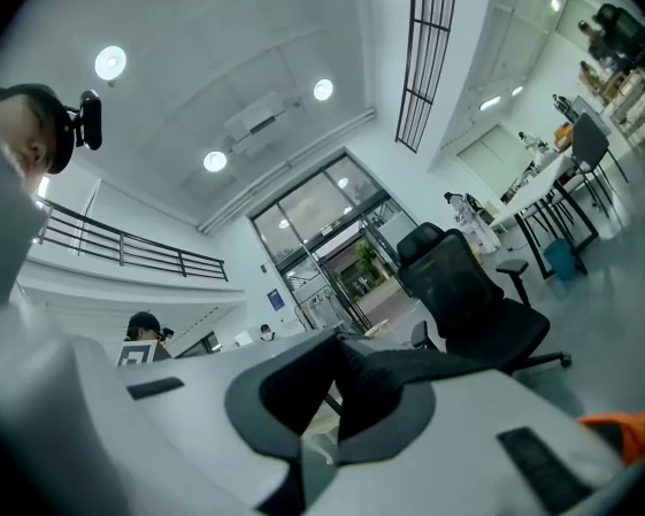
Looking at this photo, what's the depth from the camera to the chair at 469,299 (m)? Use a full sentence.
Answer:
The range from the camera to the chair at 469,299 is 0.86 meters.
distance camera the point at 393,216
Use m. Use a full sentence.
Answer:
The distance between the camera and the point at 393,216 comes out to 4.20 meters.
